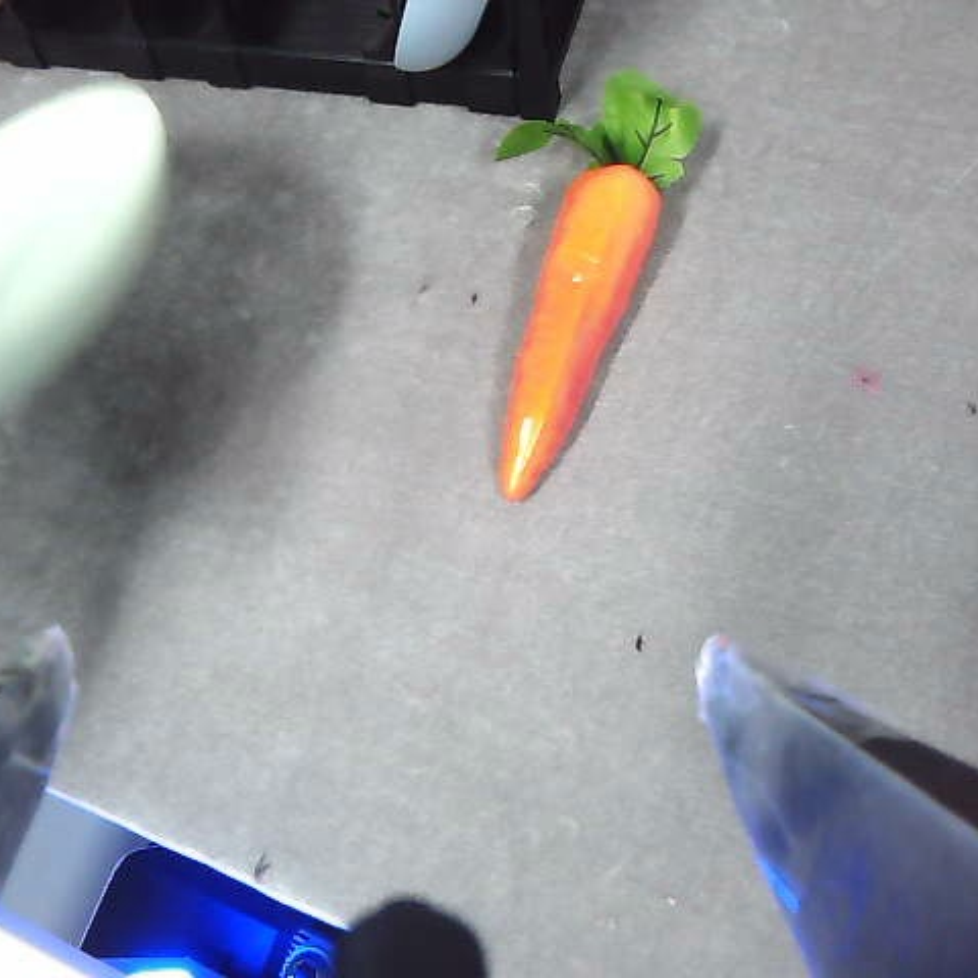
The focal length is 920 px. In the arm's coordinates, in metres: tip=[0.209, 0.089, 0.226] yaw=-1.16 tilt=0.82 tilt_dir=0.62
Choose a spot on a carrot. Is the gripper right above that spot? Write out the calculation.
Carrot: at (577, 329)
Spot straight below the gripper: (517, 806)
Error right in the image ≈ 0.035 m
Error up in the image ≈ 0.170 m
Image right, in the arm's axes = (cos(yaw), sin(yaw)) = (cos(-1.16), sin(-1.16)) = (0.399, -0.917)
Image up, in the arm's axes = (-sin(yaw), cos(yaw)) = (0.917, 0.399)
Move = error right × image right + error up × image up = 0.035 × (0.399, -0.917) + 0.170 × (0.917, 0.399) = (0.170, 0.036) m
New position = tip + move = (0.209, 0.089) + (0.170, 0.036) = (0.379, 0.125) m
Distance to move = √(0.170² + 0.036²) = 0.174 m
Lined up (within 0.02 m)? 0.174 ≥ 0.02, so no
